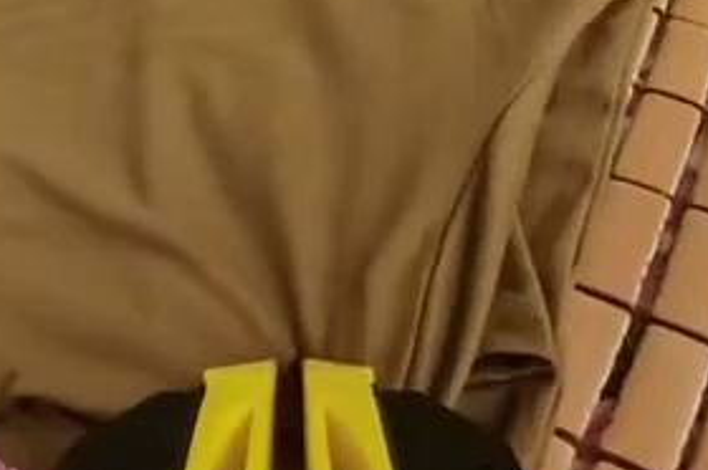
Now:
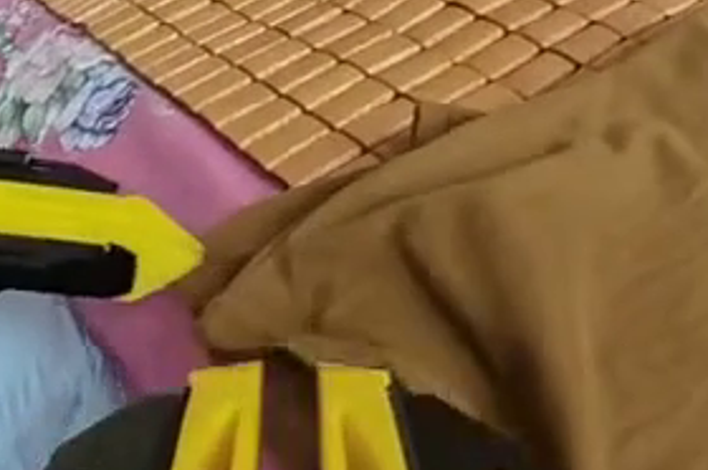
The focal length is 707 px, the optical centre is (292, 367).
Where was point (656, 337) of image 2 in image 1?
[50, 200]
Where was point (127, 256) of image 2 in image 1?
moved
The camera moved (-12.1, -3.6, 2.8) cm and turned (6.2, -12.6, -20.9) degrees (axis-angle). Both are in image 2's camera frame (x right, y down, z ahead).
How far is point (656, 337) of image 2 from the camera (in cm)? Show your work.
Same point in image 1: (50, 200)
Lens distortion: too large to triangulate
Estimated depth ≈ 20.1 cm
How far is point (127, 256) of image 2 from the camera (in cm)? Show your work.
Same point in image 1: it moved, so can't triangulate
Estimated depth ≈ 22.0 cm
